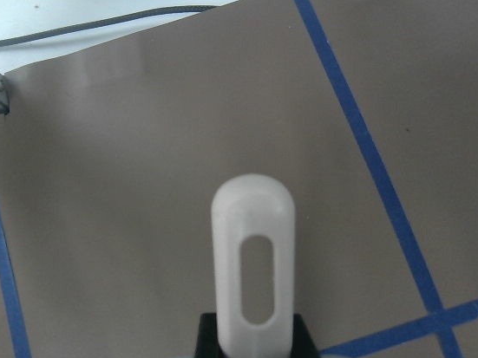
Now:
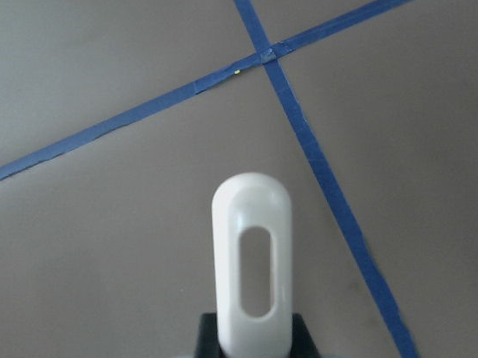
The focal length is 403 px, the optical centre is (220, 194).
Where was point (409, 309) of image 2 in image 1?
out of view
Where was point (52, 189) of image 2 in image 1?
out of view
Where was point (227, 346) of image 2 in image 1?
moved
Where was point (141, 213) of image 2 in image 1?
out of view
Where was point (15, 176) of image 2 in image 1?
out of view
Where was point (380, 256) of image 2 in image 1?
out of view
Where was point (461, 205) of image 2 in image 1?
out of view
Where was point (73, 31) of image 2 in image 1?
out of view
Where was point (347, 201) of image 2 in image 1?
out of view
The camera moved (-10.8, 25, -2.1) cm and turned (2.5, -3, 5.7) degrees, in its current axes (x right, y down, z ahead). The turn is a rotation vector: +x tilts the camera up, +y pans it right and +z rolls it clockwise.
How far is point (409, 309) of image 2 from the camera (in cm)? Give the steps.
In image 1: out of view, so can't triangulate
Depth ~ 21.0 cm
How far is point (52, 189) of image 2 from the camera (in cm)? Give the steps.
In image 1: out of view, so can't triangulate
Depth ~ 25.8 cm
